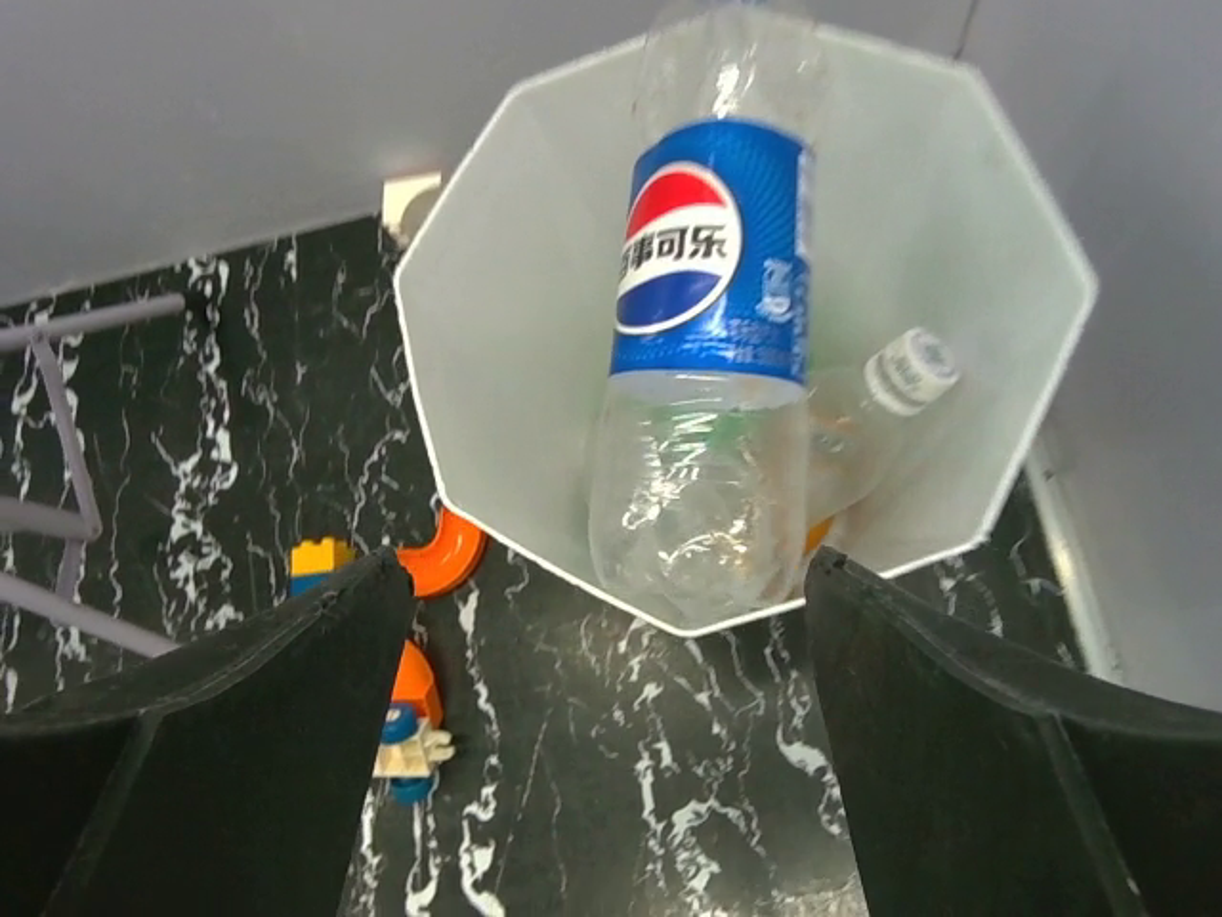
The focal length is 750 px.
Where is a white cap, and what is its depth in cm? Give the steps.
Position in the image: (909, 373)
Edge pixels: (874, 398), (946, 348)
Span in pixels = sqrt((946 - 874)^2 + (398 - 348)^2) = 88 px
Actual span: about 3.5 cm
Depth = focal length * actual span / span in pixels = 750 * 3.5 / 88 = 29.8 cm
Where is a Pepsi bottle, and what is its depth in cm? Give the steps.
Position in the image: (701, 440)
Edge pixels: (617, 309), (808, 318)
Span in pixels = sqrt((808 - 617)^2 + (318 - 309)^2) = 191 px
Actual span: about 5.7 cm
Depth = focal length * actual span / span in pixels = 750 * 5.7 / 191 = 22.4 cm
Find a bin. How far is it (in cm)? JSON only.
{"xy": [944, 234], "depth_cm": 29.0}
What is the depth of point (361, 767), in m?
0.12
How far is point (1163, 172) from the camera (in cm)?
35.0
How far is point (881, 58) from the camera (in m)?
0.26
